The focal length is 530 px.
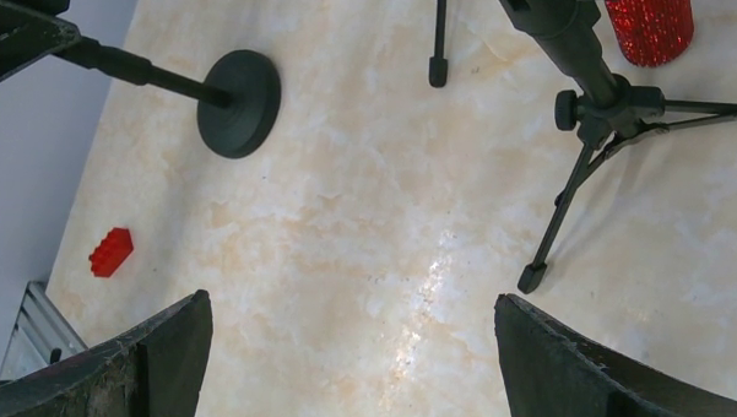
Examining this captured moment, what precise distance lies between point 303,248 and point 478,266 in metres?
0.17

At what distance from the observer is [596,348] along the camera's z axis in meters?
0.10

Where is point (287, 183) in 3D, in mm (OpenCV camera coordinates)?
(-75, -23, 493)

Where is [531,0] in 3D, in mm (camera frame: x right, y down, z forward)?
(53, -67, 174)

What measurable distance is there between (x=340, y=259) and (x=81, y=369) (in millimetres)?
353

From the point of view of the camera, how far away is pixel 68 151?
30.48 inches

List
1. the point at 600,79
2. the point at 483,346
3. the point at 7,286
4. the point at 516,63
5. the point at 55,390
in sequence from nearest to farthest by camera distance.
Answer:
1. the point at 55,390
2. the point at 600,79
3. the point at 483,346
4. the point at 516,63
5. the point at 7,286

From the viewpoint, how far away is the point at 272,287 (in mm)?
483

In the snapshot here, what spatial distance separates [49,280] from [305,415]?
53.4cm

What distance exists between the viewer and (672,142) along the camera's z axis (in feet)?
1.00

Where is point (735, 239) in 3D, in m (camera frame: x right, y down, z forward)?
(0.195, 0.017, 0.280)

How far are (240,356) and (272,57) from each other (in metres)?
0.29

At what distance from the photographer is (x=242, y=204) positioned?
527mm

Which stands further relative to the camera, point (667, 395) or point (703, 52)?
point (703, 52)

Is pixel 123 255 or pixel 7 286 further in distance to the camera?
pixel 7 286

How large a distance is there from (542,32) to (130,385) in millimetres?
169

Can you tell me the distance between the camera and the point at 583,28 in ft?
0.65

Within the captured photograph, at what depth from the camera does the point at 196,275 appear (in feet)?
1.81

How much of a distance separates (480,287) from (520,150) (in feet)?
0.32

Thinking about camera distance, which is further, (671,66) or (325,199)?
(325,199)

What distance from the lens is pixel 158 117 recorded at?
2.131ft

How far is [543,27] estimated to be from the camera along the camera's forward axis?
7.31 inches

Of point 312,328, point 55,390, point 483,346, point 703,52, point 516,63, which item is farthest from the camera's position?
point 312,328
